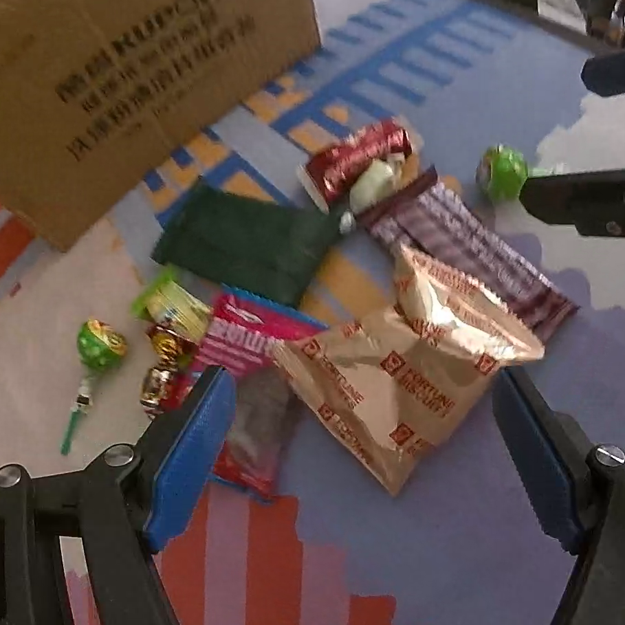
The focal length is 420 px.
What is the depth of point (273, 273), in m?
0.185
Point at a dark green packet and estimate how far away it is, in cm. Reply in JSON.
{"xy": [263, 248], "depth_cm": 19.1}
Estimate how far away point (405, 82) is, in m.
0.245
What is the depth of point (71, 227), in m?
0.219
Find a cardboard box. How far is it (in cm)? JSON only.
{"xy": [175, 3], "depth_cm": 17.6}
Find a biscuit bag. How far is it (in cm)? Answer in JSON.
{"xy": [397, 378], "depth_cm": 13.0}
